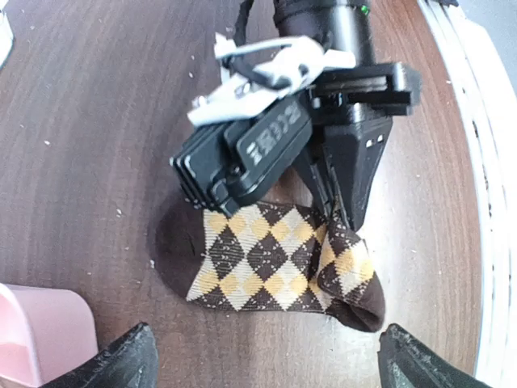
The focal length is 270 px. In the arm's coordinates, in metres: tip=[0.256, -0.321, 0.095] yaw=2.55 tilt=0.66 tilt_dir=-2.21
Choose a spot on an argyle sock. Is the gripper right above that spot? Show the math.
Argyle sock: pixel (279, 258)
Where the gripper would land: (263, 310)
Gap right in the picture ~ 0.010 m
Gap up in the picture ~ 0.036 m
Picture right, in the arm's axes = (cos(yaw), sin(yaw)) = (cos(2.55), sin(2.55)) = (-0.830, 0.558)
Picture up, in the arm's axes = (-sin(yaw), cos(yaw)) = (-0.558, -0.830)
Move = gap right * picture right + gap up * picture up = 0.010 * (-0.830, 0.558) + 0.036 * (-0.558, -0.830) = (-0.028, -0.024) m
Goal = tip + move = (0.256, -0.321) + (-0.028, -0.024) = (0.228, -0.345) m
Length of the move = sqrt((-0.028)**2 + (-0.024)**2) = 0.037 m
Lined up (within 0.02 m)? 0.037 >= 0.02, so no
